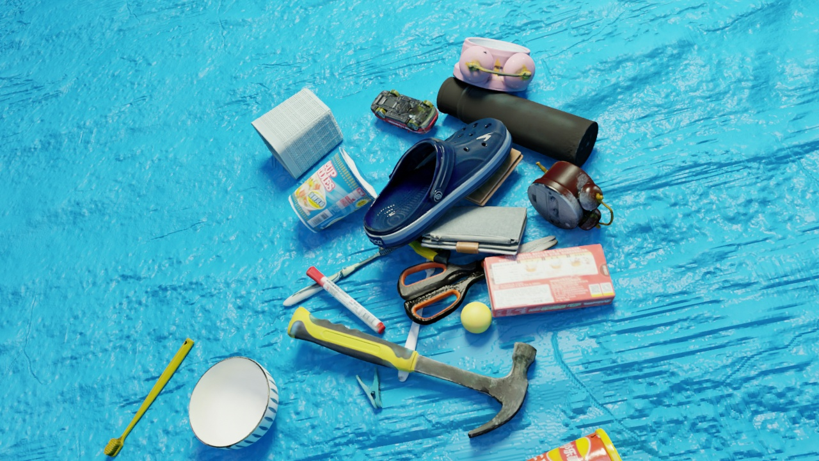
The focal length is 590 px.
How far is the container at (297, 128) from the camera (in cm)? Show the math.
Opposite edges: (270, 152), (331, 110)
Real size across the view ≈ 12.0 cm
Size in pixels = √((331 − 270)² + (152 − 110)²) = 74 px
Depth = focal length × real size / size in pixels = 590 × 12.0 / 74 = 95.7 cm
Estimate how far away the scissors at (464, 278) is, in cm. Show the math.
Opposite edges: (397, 289), (556, 243)
Real size across the view ≈ 22.1 cm
Size in pixels = √((556 − 397)² + (289 − 243)²) = 166 px
Depth = focal length × real size / size in pixels = 590 × 22.1 / 166 = 78.5 cm
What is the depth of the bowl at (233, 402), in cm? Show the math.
Opposite edges: (233, 357), (233, 449)
Real size across the view ≈ 12.2 cm
Size in pixels = 449 − 357 = 92 px
Depth = focal length × real size / size in pixels = 590 × 12.2 / 92 = 78.2 cm
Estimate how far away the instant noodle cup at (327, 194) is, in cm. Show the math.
Opposite edges: (298, 218), (360, 173)
Real size across the view ≈ 11.5 cm
Size in pixels = √((360 − 298)² + (218 − 173)²) = 77 px
Depth = focal length × real size / size in pixels = 590 × 11.5 / 77 = 88.1 cm
